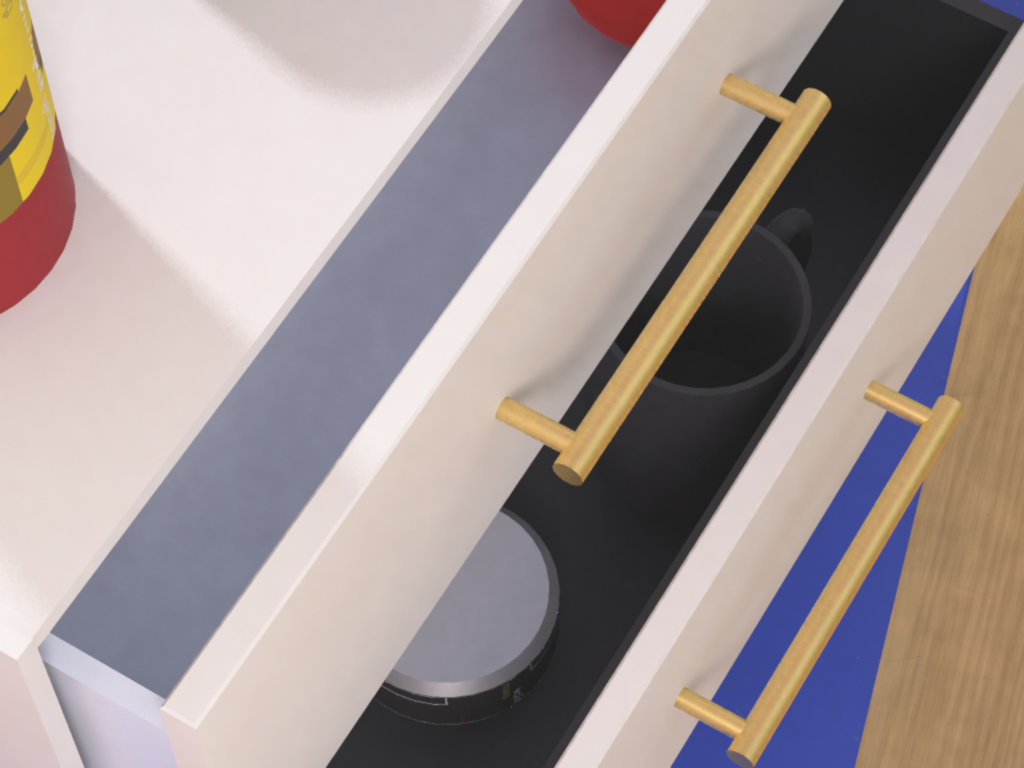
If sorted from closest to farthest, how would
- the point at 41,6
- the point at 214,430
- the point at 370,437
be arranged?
the point at 370,437 → the point at 41,6 → the point at 214,430

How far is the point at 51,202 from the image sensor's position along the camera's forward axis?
76.4 centimetres

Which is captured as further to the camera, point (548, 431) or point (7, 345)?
point (548, 431)

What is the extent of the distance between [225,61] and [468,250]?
161 mm

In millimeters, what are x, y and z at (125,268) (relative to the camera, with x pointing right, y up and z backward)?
(-113, 34, -782)

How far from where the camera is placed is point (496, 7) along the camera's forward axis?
2.718 feet

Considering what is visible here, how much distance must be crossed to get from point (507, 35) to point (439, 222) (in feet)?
0.29

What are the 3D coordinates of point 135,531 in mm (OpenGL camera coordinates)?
(-127, -50, -898)

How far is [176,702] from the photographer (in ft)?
2.38

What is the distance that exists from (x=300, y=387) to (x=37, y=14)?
169 mm

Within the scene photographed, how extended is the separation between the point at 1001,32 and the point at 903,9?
43 mm

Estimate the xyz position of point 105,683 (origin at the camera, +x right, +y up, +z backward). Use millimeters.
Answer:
(-115, -85, -755)

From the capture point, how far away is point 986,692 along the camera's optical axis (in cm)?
201.5

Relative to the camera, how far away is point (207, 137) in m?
0.81

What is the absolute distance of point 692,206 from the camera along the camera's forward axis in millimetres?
947

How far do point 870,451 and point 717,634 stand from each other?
12.19 inches

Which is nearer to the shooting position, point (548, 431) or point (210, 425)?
point (548, 431)

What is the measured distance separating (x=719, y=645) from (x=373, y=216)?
202 millimetres

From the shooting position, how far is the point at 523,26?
1002 millimetres

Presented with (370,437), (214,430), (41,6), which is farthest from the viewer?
(214,430)

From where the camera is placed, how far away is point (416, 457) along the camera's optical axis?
78.7 centimetres

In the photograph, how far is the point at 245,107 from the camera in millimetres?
810

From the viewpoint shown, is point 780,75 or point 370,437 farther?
point 780,75
